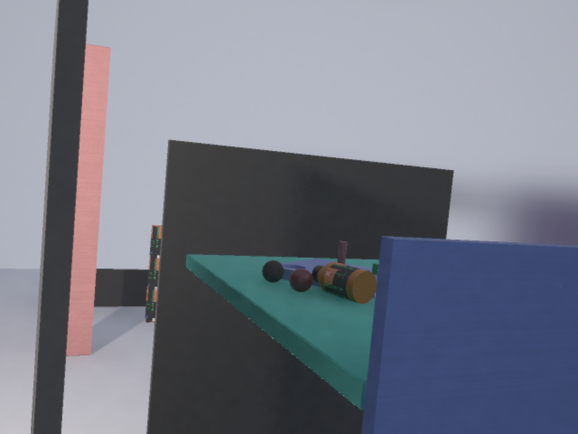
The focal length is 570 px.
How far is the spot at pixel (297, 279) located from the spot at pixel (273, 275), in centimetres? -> 7.4
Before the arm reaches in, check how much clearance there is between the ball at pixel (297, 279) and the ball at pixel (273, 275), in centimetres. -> 3.9
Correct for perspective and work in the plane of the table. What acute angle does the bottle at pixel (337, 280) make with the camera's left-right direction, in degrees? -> 53
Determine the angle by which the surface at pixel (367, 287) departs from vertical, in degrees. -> 0
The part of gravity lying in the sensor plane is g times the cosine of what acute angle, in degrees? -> 4
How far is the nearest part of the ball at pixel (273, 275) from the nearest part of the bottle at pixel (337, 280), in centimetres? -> 5.4
